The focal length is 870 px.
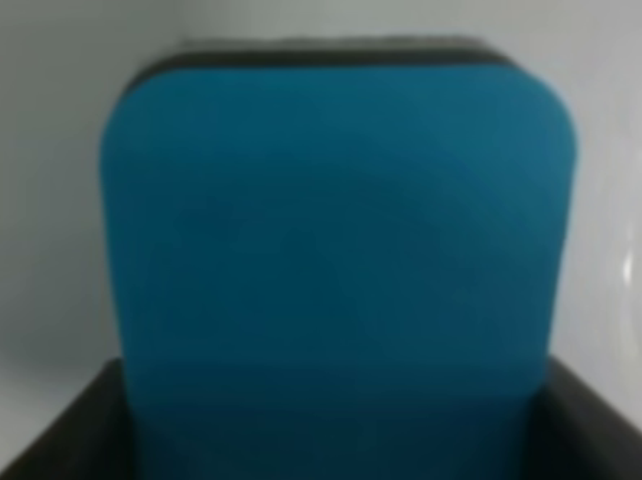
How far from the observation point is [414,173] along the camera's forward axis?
0.09 m

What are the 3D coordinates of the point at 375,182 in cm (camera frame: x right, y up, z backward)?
(0.6, 0.6, -9.4)

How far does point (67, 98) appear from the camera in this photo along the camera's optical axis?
14.2cm

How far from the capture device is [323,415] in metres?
0.10

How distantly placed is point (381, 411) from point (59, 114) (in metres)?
0.07

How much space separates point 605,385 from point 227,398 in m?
0.09

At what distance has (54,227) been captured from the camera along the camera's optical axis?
0.15m

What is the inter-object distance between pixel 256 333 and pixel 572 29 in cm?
8.2

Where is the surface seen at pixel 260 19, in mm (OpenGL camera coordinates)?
(-10, 36, -142)

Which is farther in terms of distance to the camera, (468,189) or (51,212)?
(51,212)

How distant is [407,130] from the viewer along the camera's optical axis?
92 mm

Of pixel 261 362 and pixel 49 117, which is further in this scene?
pixel 49 117

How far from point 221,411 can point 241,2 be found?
6.9 centimetres

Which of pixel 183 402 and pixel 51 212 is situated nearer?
pixel 183 402

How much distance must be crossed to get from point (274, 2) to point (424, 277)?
2.49 inches

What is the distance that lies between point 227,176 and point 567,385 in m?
0.05

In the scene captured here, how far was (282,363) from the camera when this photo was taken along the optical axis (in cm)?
10.2

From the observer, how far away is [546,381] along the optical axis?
0.11 metres

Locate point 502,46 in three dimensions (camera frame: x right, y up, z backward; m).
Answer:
(0.030, 0.032, -0.148)

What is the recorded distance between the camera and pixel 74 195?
14.7 cm

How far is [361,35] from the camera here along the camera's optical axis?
14.5cm
